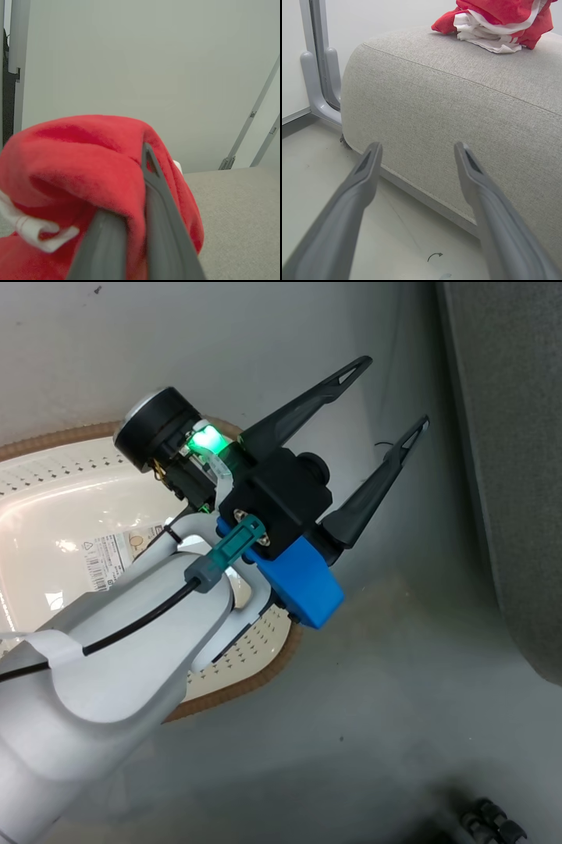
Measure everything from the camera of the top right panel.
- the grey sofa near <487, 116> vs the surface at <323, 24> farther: surface at <323, 24>
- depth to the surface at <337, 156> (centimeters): 55.9
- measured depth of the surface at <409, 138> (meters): 0.317
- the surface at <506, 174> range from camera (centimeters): 25.3
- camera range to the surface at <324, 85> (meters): 0.607
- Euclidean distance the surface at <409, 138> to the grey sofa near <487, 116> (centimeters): 13.2
